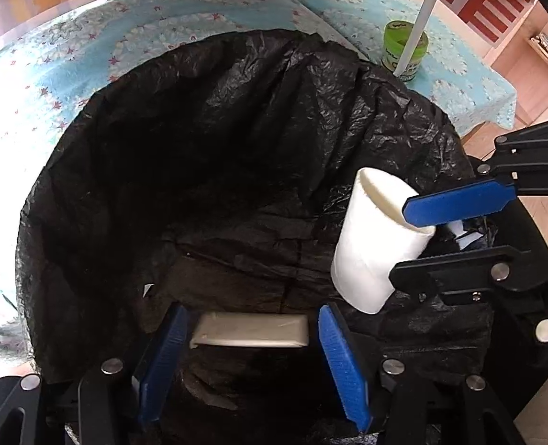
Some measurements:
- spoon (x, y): Not in view.
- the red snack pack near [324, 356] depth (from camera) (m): Not found.
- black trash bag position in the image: [245, 125]
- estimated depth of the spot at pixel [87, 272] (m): 0.116
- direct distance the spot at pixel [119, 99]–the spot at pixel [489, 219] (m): 0.207
